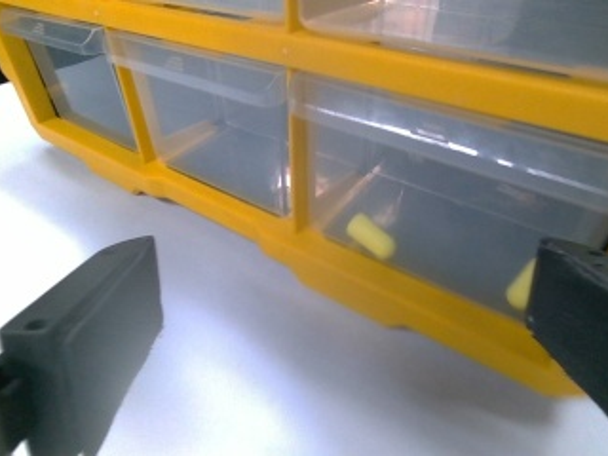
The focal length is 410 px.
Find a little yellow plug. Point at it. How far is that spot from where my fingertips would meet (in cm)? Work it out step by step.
Where the fingertips would meet: pixel (337, 251), depth ≈ 11.2 cm
Little yellow plug: pixel (363, 230), depth ≈ 18.5 cm
Forward = object depth - fingertip depth = 18.5 - 11.2 = 7.3 cm
Right of the fingertips ≈ 1.7 cm
Down from the fingertips ≈ -0.5 cm
Total distance = √(forward² + right² + down²) = √(7.3² + 1.7² + (-0.5)²) = 7.5 cm
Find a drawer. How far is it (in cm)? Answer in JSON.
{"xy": [447, 185], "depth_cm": 14.8}
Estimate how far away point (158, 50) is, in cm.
18.9
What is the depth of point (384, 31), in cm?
13.1
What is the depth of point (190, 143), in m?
0.233
